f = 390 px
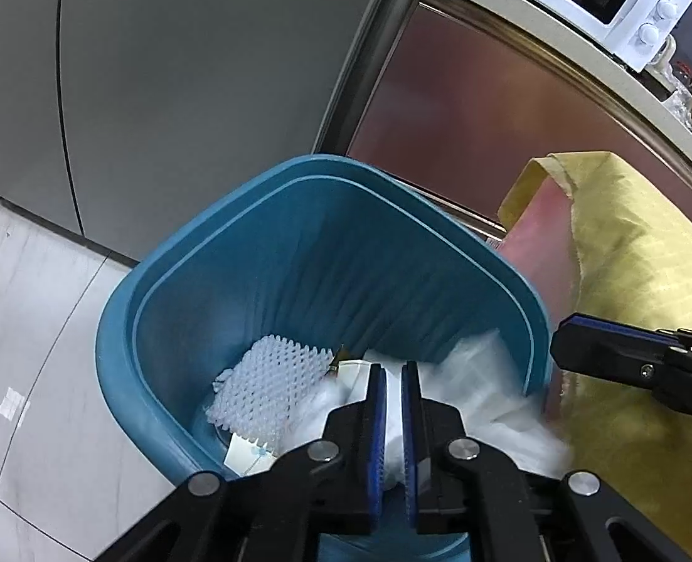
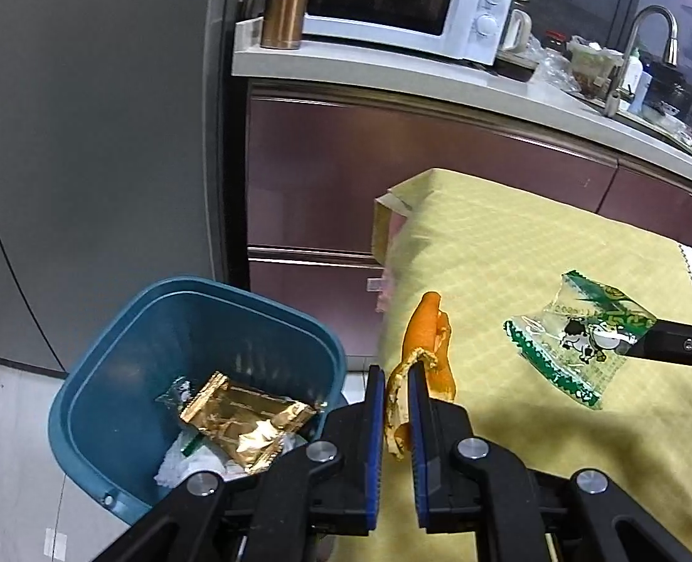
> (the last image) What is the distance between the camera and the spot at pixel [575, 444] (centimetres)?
Around 18.0 cm.
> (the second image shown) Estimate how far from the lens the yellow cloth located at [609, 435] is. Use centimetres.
Around 18.4 cm.
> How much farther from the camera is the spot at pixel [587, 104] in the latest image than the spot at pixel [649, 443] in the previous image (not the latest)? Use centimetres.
67.5 cm.
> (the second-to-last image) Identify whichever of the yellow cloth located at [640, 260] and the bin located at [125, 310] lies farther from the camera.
The yellow cloth.
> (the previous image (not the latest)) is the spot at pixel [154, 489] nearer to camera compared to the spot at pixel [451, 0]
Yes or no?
No.
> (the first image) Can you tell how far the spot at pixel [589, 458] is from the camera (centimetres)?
Around 13.7 cm.
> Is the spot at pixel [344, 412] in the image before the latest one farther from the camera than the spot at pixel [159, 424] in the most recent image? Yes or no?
No.
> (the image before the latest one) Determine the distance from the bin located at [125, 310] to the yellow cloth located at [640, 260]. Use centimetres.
Around 27.8 cm.
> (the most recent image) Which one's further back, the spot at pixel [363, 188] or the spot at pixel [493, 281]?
The spot at pixel [363, 188].
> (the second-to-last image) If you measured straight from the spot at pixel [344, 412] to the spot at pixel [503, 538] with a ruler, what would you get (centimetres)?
Around 5.6 cm.
